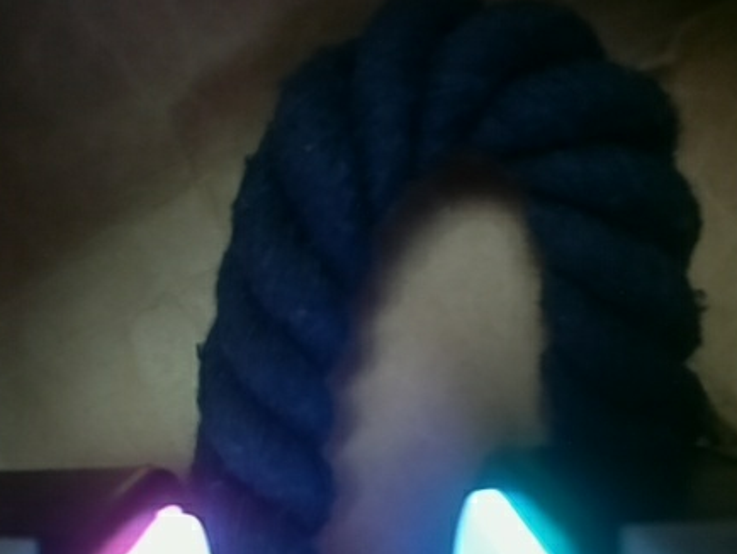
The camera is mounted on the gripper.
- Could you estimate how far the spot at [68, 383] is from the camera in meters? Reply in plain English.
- 0.07 m from the camera.
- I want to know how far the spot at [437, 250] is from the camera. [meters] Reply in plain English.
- It's 0.07 m away.
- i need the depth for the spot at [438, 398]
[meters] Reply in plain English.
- 0.07 m from the camera.
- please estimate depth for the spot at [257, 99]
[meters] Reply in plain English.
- Roughly 0.07 m.
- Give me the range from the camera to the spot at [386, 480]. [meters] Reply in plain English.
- Roughly 0.07 m.
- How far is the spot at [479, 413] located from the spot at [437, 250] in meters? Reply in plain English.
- My estimate is 0.02 m.
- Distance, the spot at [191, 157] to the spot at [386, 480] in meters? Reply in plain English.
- My estimate is 0.05 m.
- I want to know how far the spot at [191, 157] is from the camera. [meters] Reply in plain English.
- The depth is 0.07 m.
